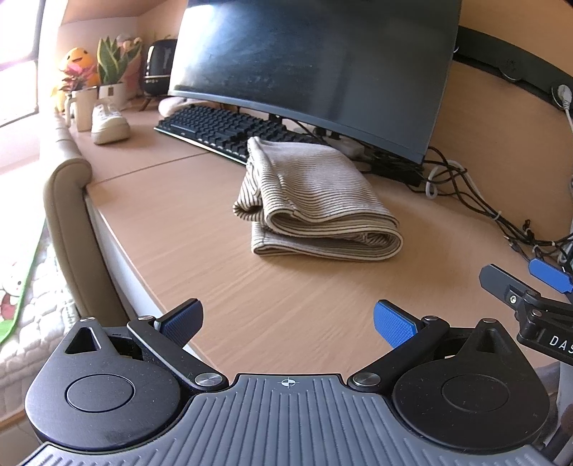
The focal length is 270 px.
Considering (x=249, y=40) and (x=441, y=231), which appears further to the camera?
(x=249, y=40)

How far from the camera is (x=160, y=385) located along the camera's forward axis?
0.053m

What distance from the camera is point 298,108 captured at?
447 millimetres

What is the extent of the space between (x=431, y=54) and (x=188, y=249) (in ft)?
1.351

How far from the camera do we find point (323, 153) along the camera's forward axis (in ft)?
1.166

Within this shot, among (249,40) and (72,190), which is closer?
(72,190)

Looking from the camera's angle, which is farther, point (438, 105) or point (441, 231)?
point (441, 231)

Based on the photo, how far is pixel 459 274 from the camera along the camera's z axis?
29.0 centimetres

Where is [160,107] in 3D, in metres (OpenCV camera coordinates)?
(-0.499, -0.495, 0.874)

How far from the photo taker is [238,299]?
0.229 m

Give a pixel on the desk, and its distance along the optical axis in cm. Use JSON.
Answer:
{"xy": [287, 287], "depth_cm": 24.7}

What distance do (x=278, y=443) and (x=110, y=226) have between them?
0.346 m

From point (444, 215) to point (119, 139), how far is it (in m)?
0.797

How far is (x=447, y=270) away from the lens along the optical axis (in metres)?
0.294

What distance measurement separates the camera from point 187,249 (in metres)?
0.275

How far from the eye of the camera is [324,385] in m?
0.056

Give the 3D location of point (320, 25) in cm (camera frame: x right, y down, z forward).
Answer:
(5.7, -36.7, 36.2)

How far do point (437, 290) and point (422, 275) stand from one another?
28 millimetres
